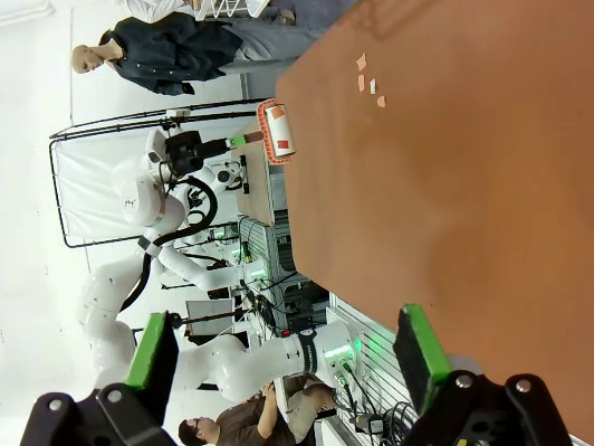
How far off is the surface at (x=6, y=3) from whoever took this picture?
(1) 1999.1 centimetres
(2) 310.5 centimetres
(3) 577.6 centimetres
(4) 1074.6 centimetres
2
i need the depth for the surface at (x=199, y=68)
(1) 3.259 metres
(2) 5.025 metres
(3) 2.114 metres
3
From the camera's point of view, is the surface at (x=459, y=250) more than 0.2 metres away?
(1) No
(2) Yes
2
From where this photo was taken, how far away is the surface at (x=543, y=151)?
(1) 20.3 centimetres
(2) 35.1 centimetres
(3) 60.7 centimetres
2
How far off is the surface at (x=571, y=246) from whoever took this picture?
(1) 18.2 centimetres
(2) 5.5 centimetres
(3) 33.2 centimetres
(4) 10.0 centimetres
3
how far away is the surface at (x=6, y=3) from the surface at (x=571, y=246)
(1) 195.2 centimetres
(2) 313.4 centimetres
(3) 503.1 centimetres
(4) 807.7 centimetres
3
